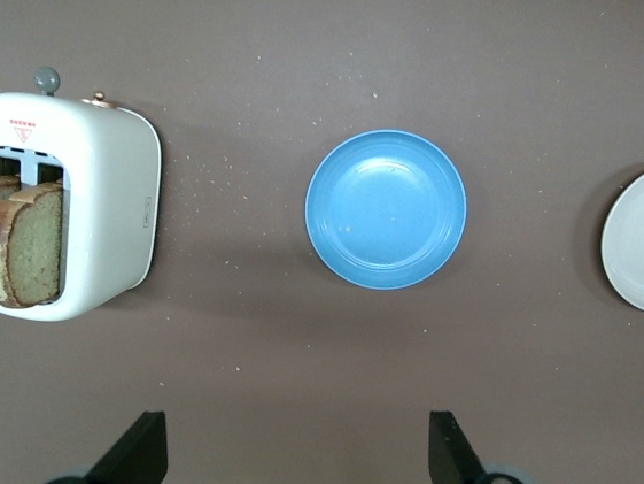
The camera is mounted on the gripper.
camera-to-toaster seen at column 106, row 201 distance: 44.5 centimeters
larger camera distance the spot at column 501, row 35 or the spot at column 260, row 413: The spot at column 260, row 413
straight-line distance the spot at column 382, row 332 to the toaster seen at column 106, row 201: 37.7 centimeters
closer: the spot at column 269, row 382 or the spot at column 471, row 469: The spot at column 471, row 469
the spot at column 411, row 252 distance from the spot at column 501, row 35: 28.2 centimeters
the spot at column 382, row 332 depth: 60.6 centimeters
